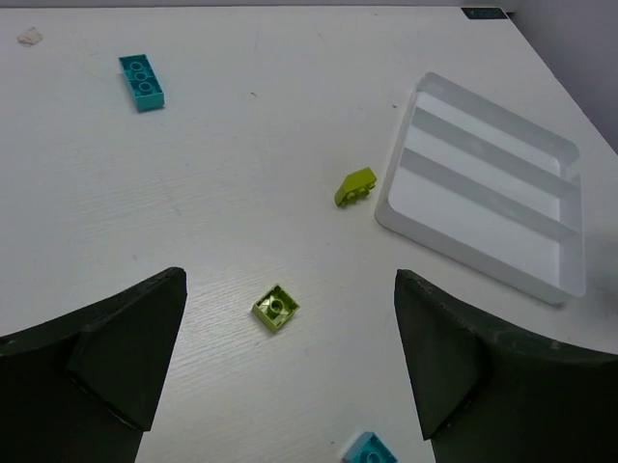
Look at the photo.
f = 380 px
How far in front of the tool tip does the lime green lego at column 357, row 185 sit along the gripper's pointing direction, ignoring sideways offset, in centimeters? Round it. 23 centimeters
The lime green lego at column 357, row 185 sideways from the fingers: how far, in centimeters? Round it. Right 7 centimeters
